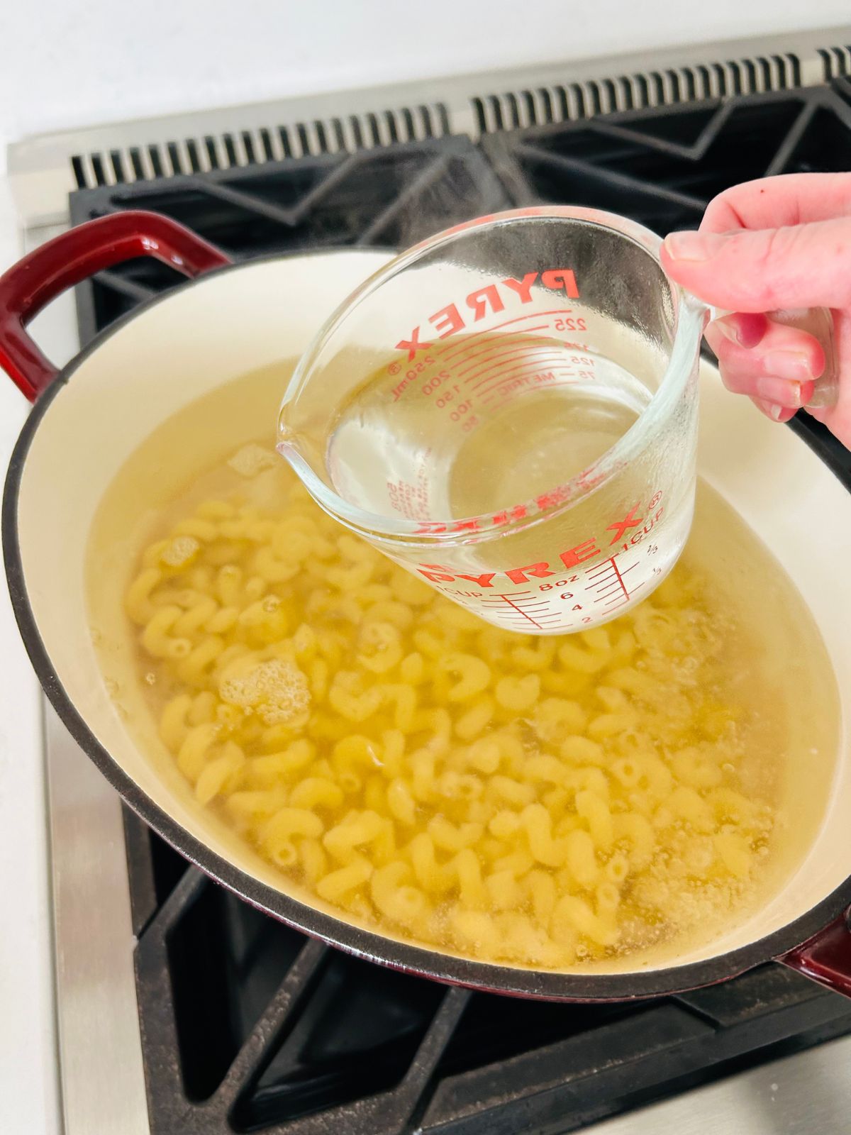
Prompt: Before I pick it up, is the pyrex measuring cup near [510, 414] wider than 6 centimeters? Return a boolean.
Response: true

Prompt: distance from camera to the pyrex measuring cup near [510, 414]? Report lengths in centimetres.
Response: 35.0

